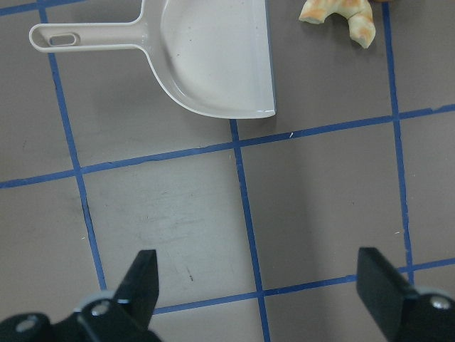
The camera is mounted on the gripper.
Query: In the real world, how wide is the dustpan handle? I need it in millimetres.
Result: 31 millimeters
